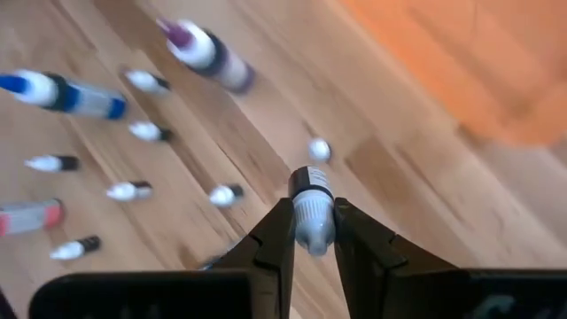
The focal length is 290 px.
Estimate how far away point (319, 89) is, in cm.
28.1
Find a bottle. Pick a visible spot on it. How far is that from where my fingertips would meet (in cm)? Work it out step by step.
Where the fingertips would meet: at (314, 209), depth ≈ 10.9 cm
Bottle: at (44, 89), depth ≈ 24.9 cm
Ahead = object depth − fingertip depth = 24.9 − 10.9 = 14.0 cm
Right of the fingertips ≈ -22.3 cm
Down from the fingertips ≈ -8.0 cm
Total distance = √(ahead² + right² + down²) = √(14.0² + (-22.3)² + (-8.0)²) = 27.5 cm
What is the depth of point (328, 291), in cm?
27.9
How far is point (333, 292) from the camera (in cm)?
27.8
